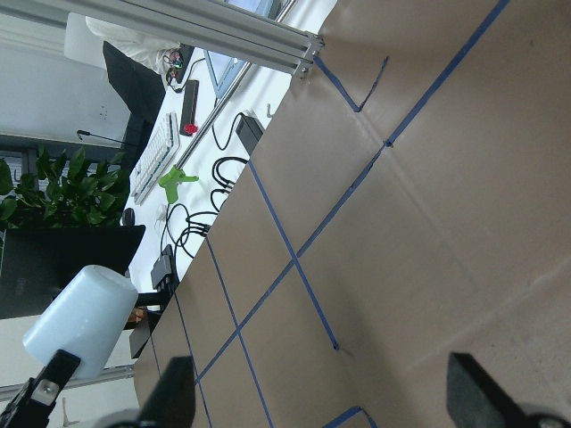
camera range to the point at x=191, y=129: 1183 millimetres
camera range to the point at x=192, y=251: 1121 millimetres
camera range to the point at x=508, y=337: 406 millimetres
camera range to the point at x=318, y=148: 644 millimetres
